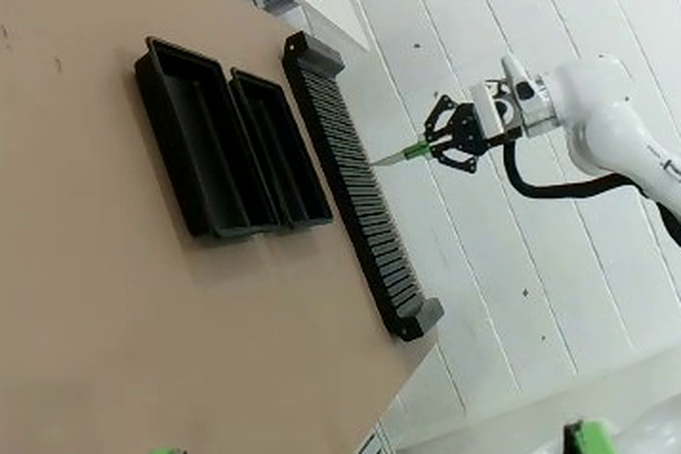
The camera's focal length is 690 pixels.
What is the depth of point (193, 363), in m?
0.502
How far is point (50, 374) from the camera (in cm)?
35.6
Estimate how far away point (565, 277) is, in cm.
207.3
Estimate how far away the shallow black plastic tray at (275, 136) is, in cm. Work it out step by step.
True size ≈ 18.5 cm
Edges: (251, 75), (309, 224)
Apparent size = √((309 − 251)² + (224 − 75)²) = 160 px
Distance from the camera = focal length × true size / apparent size = 690 × 18.5 / 160 = 79.8 cm
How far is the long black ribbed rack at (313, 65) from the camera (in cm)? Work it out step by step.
True size ≈ 47.6 cm
Edges: (297, 33), (421, 334)
Apparent size = √((421 − 297)² + (334 − 33)²) = 326 px
Distance from the camera = focal length × true size / apparent size = 690 × 47.6 / 326 = 100.7 cm
